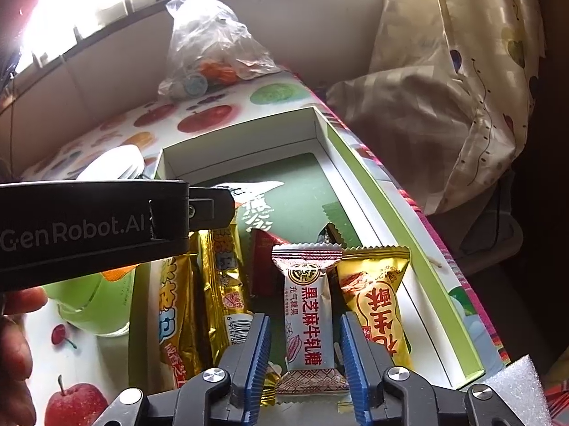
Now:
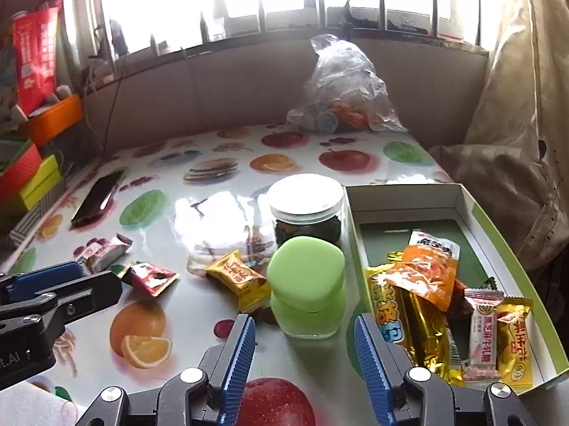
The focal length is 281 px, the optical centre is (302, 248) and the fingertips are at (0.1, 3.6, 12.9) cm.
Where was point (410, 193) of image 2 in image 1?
[245, 134]
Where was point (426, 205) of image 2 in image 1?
[273, 144]
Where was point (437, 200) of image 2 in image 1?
[288, 134]
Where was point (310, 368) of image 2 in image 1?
[111, 371]
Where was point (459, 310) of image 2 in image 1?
[272, 280]
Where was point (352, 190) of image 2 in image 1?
[171, 151]
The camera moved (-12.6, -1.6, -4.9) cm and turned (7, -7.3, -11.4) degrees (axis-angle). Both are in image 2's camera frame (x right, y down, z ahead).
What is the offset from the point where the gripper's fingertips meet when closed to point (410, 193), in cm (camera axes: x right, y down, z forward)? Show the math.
Match in image 1: (245, 134)
Lens distortion: too large to triangulate
Estimated depth ≈ 30.1 cm
Right of the camera ≈ 12.4 cm
Down from the camera ≈ -6.2 cm
From the fingertips = (right, down, depth) − fingertips = (12.4, -6.2, 30.1) − (0.1, 3.6, 12.9) = (12.3, -9.8, 17.2) cm
Is that point where the fingertips would close? no
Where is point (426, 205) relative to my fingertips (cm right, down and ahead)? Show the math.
Match in image 1: (273, 144)
Lens distortion: too large to triangulate
Estimated depth ≈ 30.9 cm
Right of the camera ≈ 14.8 cm
Down from the camera ≈ -5.1 cm
From the fingertips = (right, down, depth) − fingertips = (14.8, -5.1, 30.9) − (0.1, 3.6, 12.9) = (14.7, -8.7, 18.0) cm
Is that point where the fingertips would close? no
